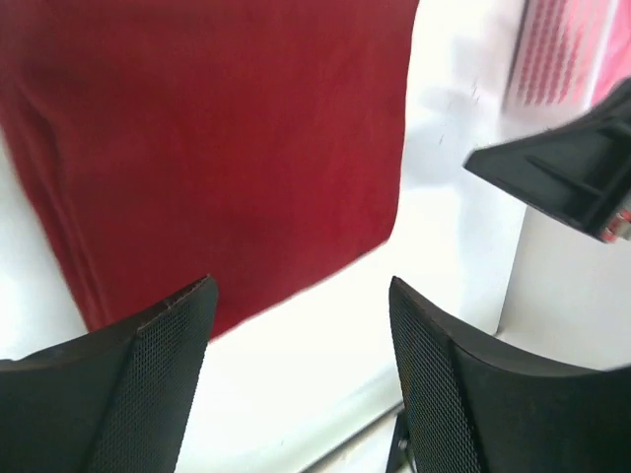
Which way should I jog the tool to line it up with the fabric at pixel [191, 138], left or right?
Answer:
left
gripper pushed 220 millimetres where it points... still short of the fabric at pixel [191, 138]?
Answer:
no
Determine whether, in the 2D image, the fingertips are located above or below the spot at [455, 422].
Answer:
above
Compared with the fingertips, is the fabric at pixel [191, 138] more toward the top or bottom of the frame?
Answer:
top
